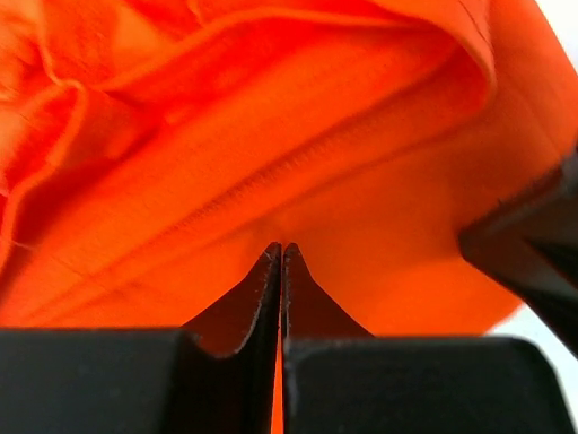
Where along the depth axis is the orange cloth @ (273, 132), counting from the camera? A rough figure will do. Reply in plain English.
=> That's 5 inches.
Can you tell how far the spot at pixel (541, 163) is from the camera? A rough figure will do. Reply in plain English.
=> Approximately 6 inches.
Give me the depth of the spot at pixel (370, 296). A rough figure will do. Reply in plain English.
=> Depth: 6 inches.
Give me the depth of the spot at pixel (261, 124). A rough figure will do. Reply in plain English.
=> About 5 inches.
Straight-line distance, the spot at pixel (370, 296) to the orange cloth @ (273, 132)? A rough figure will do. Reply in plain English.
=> My estimate is 3 inches.
